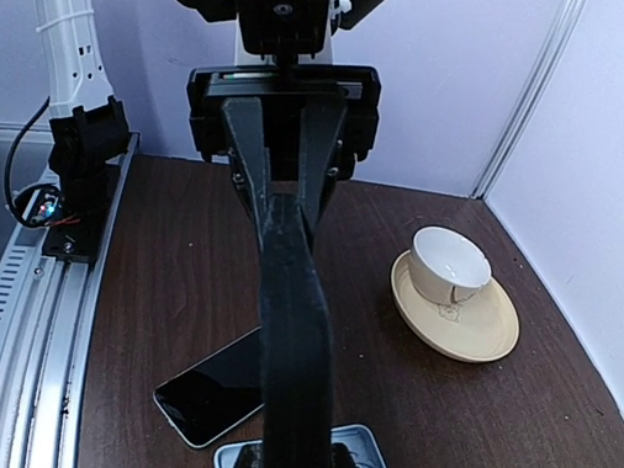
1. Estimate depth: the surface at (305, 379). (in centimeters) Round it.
6
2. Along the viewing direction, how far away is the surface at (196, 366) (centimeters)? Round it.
38
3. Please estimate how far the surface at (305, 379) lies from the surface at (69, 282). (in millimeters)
433
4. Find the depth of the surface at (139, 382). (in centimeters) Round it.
35
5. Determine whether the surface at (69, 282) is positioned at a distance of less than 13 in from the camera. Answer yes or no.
No
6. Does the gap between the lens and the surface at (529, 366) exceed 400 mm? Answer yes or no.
Yes
